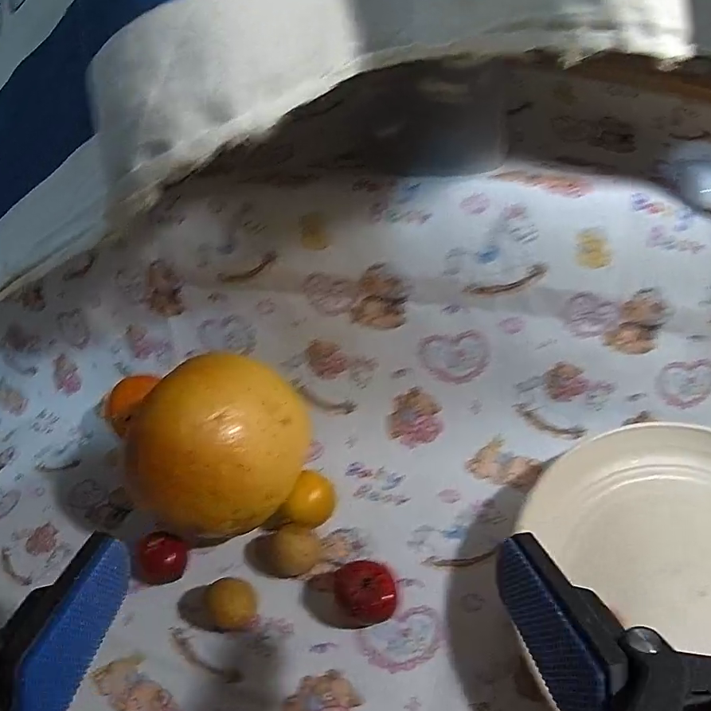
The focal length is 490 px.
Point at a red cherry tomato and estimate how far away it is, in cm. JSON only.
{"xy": [363, 584], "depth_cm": 18.6}
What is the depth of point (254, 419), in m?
0.199
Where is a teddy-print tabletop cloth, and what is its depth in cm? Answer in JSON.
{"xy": [456, 328], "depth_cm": 24.0}
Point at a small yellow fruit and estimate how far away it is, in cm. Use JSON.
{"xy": [231, 598], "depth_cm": 19.0}
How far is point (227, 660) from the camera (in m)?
0.184
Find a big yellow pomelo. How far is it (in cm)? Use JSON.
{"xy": [217, 439], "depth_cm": 19.0}
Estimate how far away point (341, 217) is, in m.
0.223
